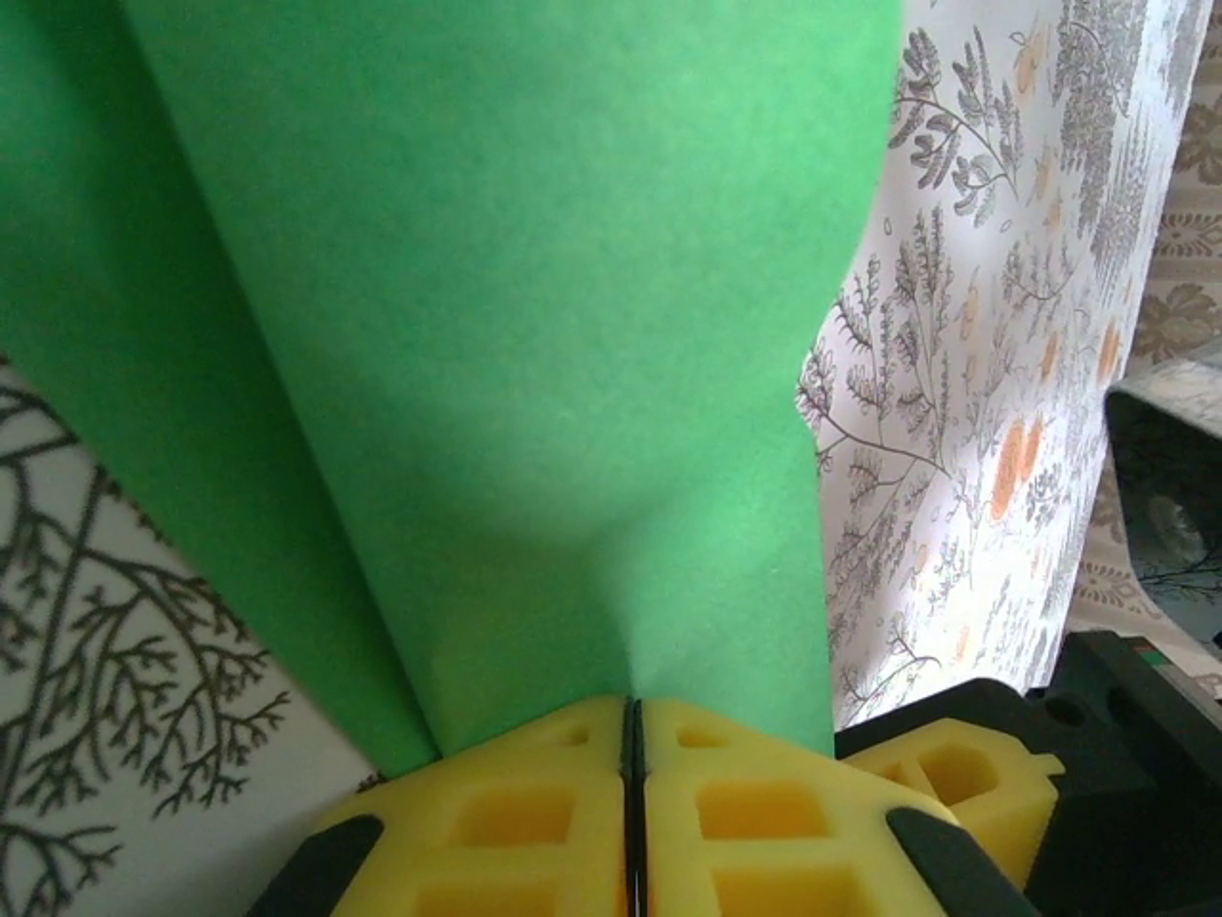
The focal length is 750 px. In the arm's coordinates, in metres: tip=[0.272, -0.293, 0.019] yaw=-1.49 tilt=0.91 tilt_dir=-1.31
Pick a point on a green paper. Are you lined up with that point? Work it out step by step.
Green paper: at (125, 316)
Spot straight below the gripper: (596, 714)
Offset right in the picture ≈ -0.044 m
Offset up in the picture ≈ 0.057 m
Picture right, in the arm's axes = (cos(yaw), sin(yaw)) = (cos(-1.49), sin(-1.49)) = (0.081, -0.997)
Picture up, in the arm's axes = (-sin(yaw), cos(yaw)) = (0.997, 0.081)
Move = offset right × picture right + offset up × picture up = -0.044 × (0.081, -0.997) + 0.057 × (0.997, 0.081) = (0.053, 0.048) m
New position = tip + move = (0.272, -0.293) + (0.053, 0.048) = (0.325, -0.245) m
Length of the move = √(0.053² + 0.048²) = 0.072 m
Lined up (within 0.02 m)? 0.072 ≥ 0.02, so no
